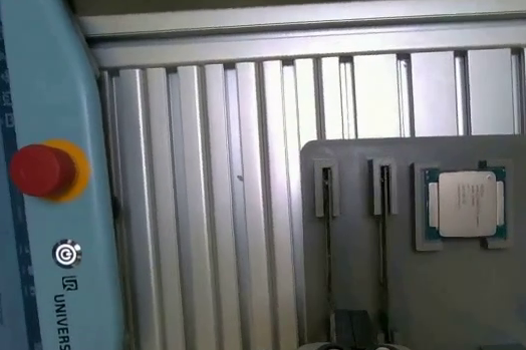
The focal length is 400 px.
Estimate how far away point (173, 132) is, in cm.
27.0
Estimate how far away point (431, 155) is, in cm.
26.4
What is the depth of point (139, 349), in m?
0.271
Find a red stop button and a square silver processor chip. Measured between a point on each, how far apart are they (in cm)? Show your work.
Red stop button: at (41, 168), depth ≈ 20.7 cm
Square silver processor chip: at (467, 211), depth ≈ 25.2 cm
Gap in the image plane ≈ 24.3 cm
Depth gap = 25.2 − 20.7 = 4.5 cm
Straight-line distance = √(gap in the image plane² + depth gap²) = √(24.3² + 4.5²) = 24.7 cm
